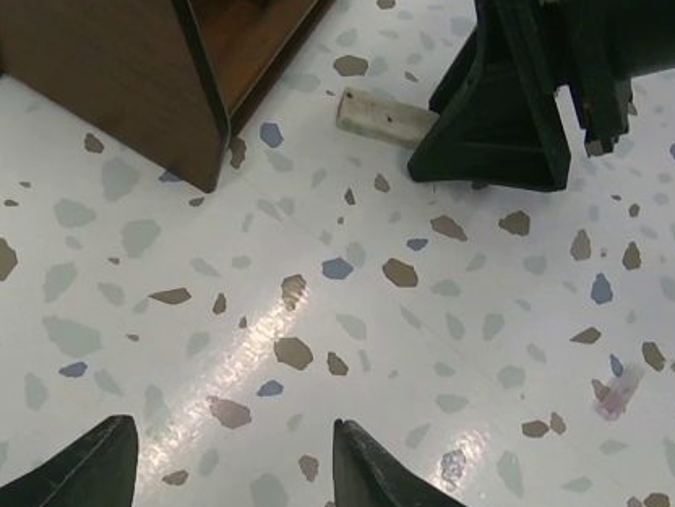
Is the organizer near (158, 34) on the gripper's line, within 3 cm? Answer: no
What forward advance puts the fingertips level with the organizer (cm)? Answer: 15.8 cm
